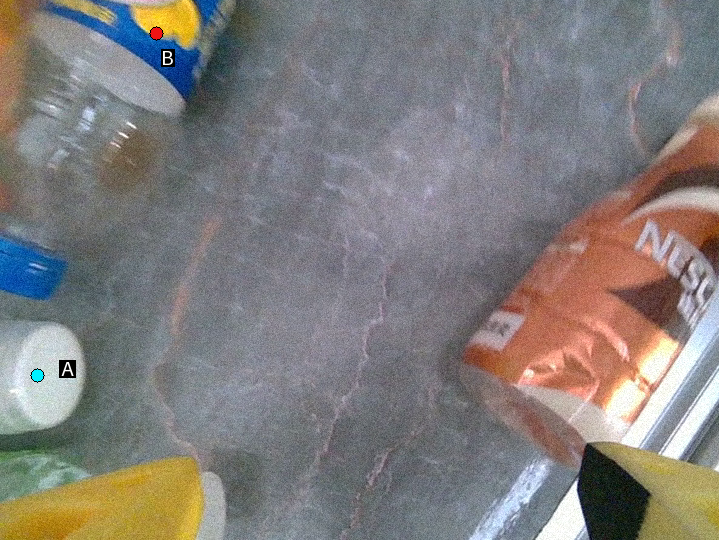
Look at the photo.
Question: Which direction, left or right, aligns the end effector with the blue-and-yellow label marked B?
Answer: left

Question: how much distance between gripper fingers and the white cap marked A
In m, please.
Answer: 0.145 m

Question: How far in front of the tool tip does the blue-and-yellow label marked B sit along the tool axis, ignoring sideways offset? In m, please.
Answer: 0.126 m

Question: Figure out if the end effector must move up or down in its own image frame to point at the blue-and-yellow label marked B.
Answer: up

